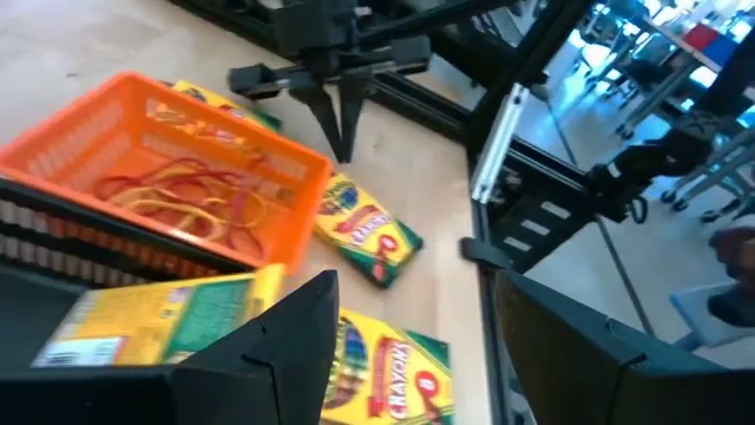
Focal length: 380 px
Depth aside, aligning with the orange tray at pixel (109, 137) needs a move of 19 cm to the left and 2 cm up.
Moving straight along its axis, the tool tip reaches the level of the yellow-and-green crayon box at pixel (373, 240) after 19 cm.
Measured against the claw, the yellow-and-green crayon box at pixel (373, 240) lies left.
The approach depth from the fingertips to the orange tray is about 15 cm.
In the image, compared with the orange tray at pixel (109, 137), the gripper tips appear lower.
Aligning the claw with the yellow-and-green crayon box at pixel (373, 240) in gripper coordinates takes 2 cm to the left and 7 cm down.
